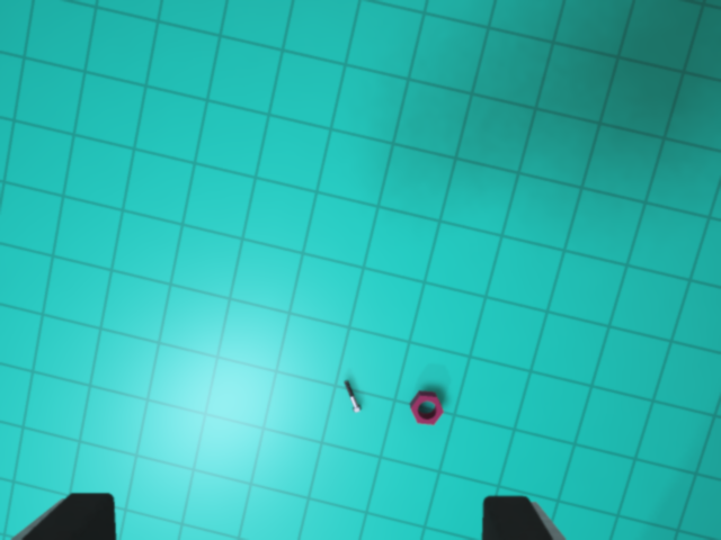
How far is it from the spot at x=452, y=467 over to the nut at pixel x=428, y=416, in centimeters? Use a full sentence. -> The 3D distance between the spot at x=452, y=467 and the nut at pixel x=428, y=416 comes to 3.6 cm.
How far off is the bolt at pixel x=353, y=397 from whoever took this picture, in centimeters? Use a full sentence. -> The distance from the camera to the bolt at pixel x=353, y=397 is 25.8 cm.
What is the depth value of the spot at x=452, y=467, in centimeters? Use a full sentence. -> The spot at x=452, y=467 sits 26.3 cm from the camera.
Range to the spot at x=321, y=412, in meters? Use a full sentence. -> The z-distance from the camera to the spot at x=321, y=412 is 0.263 m.
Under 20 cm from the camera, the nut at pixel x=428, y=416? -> No
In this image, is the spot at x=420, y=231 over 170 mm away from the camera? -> Yes
